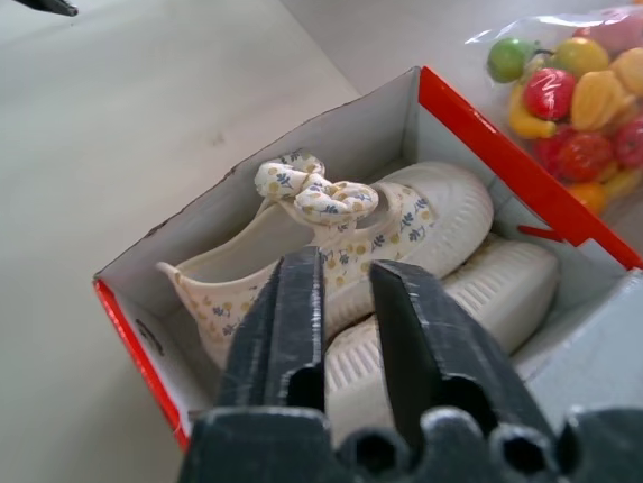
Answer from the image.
(1) flowered bow visible? Return a boolean.
Solution: True
(2) At what distance from the camera does the spot at column 533, row 438 appear? Reply in plain English.
Solution: Relative to the camera, the spot at column 533, row 438 sits at a depth of 6.0 cm.
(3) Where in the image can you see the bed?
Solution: The camera can't see the bed from here.
